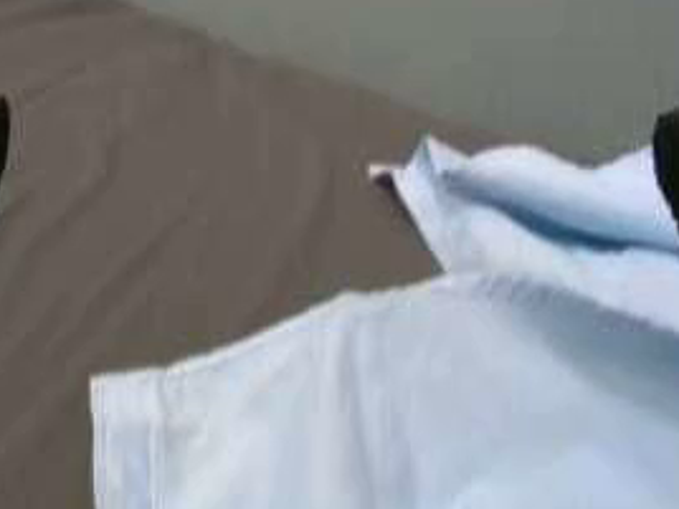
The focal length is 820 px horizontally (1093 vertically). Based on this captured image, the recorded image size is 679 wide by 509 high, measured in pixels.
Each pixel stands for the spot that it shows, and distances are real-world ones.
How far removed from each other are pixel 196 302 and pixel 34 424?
0.096 metres

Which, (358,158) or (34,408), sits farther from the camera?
(358,158)

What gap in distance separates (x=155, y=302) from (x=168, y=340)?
0.96 inches

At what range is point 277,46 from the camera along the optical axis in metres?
0.742

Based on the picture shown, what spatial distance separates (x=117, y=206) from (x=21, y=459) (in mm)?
149

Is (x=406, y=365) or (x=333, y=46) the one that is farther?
(x=333, y=46)

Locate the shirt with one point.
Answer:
(548, 436)

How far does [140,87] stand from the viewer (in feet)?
1.957

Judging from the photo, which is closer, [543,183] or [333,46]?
[543,183]

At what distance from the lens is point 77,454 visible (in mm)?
363

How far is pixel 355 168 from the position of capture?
561mm

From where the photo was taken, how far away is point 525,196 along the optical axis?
447 millimetres

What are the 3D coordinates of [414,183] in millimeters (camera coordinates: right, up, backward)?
(44, 33, -505)

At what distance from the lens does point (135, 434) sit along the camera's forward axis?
0.350 meters

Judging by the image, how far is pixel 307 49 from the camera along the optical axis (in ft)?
2.403

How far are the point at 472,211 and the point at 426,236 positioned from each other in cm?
3.0

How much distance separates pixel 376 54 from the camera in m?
0.717

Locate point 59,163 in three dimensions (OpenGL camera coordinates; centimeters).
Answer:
(-17.4, 4.2, -49.6)
